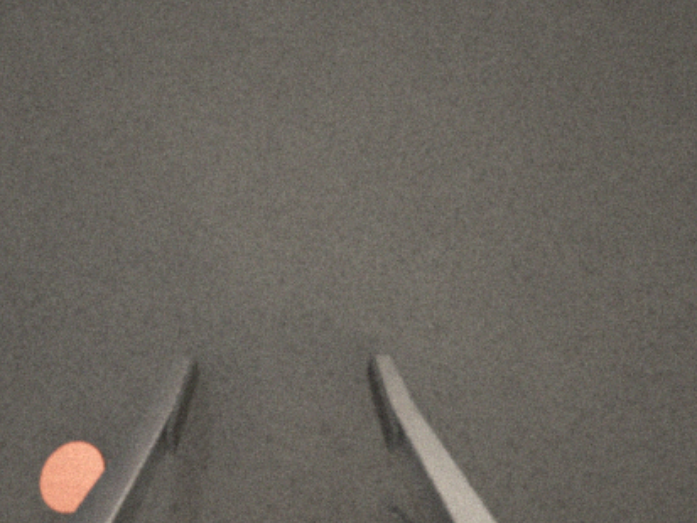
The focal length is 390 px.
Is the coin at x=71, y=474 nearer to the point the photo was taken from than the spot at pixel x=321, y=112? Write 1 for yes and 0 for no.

1

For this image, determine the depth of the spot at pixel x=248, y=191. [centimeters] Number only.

19

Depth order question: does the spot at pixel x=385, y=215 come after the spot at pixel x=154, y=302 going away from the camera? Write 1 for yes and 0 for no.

1

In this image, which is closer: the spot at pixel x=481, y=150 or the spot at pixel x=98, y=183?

spot at pixel x=98, y=183

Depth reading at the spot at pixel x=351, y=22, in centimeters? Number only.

23

